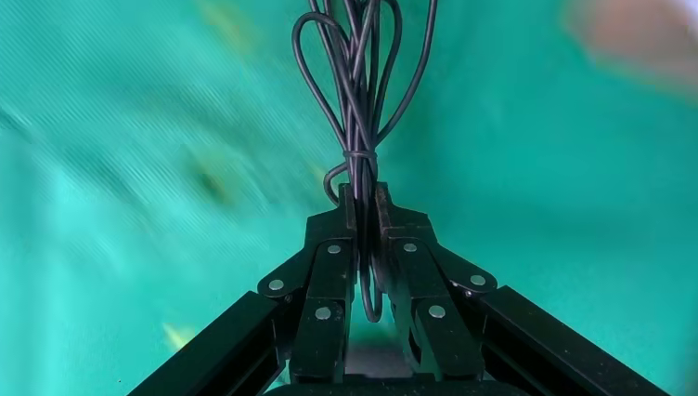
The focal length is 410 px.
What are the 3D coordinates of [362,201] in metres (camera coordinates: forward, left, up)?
(0.146, -0.005, -0.001)

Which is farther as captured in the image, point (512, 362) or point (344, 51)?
point (344, 51)

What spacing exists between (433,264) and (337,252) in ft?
0.085

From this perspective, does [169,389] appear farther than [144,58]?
No

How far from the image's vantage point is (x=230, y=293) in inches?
7.54

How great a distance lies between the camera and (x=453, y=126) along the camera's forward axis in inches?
7.23

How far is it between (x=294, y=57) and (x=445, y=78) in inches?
2.57

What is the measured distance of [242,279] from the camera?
0.623 ft

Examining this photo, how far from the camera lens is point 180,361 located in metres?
0.077

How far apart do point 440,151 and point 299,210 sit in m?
0.070

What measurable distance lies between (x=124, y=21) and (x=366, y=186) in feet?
0.347

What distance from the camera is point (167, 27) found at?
146 millimetres

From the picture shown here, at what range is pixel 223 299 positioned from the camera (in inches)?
7.55

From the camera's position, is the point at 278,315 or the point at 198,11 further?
the point at 198,11

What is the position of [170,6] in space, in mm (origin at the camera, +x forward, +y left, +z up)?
(144, 65, 70)

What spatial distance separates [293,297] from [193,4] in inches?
4.50

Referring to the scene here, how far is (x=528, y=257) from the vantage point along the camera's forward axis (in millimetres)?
223

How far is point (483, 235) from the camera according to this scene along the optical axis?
210 millimetres

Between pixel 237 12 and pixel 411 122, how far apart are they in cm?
8.4

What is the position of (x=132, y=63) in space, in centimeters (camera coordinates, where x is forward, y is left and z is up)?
(14.8, 8.1, 5.0)

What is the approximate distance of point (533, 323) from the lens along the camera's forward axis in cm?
8.8
